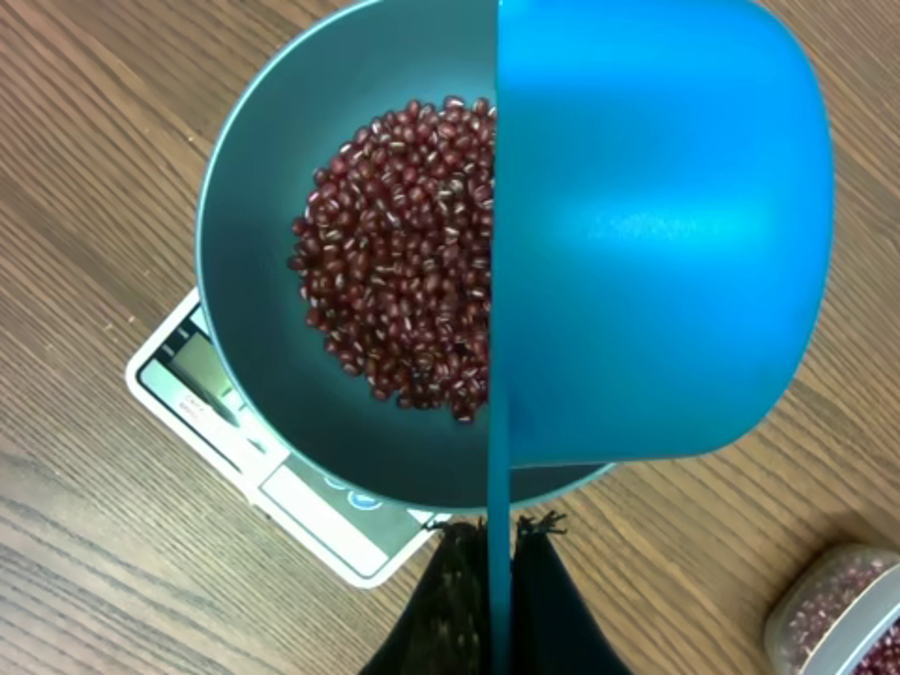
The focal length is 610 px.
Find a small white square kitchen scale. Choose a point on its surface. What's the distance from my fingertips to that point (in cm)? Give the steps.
Where the fingertips would meet: at (511, 558), depth ~ 9.5 cm
Small white square kitchen scale: at (360, 533), depth ~ 27.8 cm
Ahead = object depth - fingertip depth = 27.8 - 9.5 = 18.3 cm
Right of the fingertips ~ -6.9 cm
Down from the fingertips ~ 5.6 cm
Total distance = sqrt(ahead**2 + right**2 + down**2) = sqrt(18.3**2 + (-6.9)**2 + 5.6**2) = 20.3 cm
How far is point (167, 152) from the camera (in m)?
0.28
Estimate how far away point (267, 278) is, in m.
0.22
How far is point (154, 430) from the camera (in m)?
0.28
